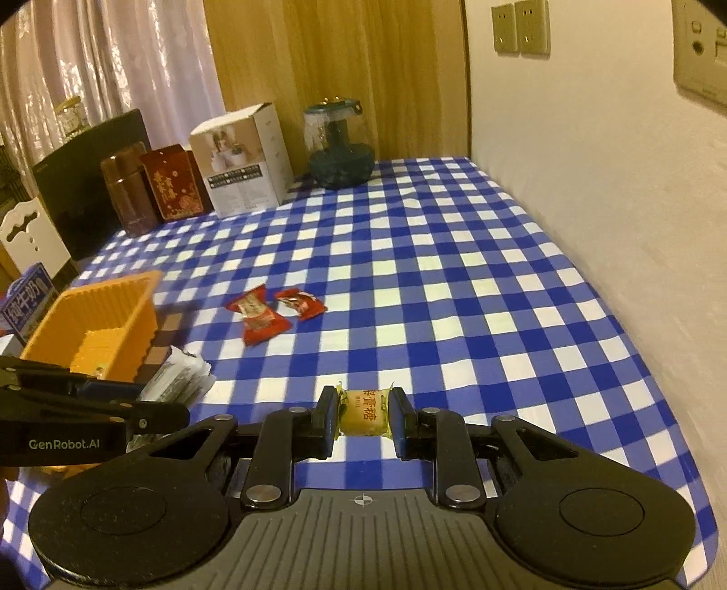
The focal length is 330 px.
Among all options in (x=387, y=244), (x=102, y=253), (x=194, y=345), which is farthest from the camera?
(x=102, y=253)

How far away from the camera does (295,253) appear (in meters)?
0.463

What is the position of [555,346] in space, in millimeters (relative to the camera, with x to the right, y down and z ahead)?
(182, 31, 284)

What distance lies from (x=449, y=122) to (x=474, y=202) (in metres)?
0.259

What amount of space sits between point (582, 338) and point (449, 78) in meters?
0.580

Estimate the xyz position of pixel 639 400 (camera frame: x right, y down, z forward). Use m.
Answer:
(0.246, 0.076, 0.220)

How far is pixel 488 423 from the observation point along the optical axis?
24.2 cm

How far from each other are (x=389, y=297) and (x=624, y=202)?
0.910 feet

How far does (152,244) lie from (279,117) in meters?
0.363

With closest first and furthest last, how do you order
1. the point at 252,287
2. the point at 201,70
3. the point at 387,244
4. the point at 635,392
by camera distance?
the point at 635,392 < the point at 252,287 < the point at 387,244 < the point at 201,70

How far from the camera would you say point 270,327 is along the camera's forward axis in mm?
342

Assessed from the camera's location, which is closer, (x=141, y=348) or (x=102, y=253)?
(x=141, y=348)

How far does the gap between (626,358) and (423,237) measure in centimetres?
29.8

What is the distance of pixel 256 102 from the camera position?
57.3 centimetres

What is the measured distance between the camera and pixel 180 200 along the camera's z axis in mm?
602

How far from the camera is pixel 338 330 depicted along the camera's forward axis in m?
0.342

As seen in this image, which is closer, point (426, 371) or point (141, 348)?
point (426, 371)

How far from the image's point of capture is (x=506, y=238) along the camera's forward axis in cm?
42.4

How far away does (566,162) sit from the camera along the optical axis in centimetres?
34.0

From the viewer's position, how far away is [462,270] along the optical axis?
0.386m

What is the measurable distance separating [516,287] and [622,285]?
0.408 ft

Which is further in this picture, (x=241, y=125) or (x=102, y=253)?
(x=102, y=253)

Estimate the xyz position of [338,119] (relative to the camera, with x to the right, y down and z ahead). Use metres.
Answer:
(-0.042, -0.335, 0.515)
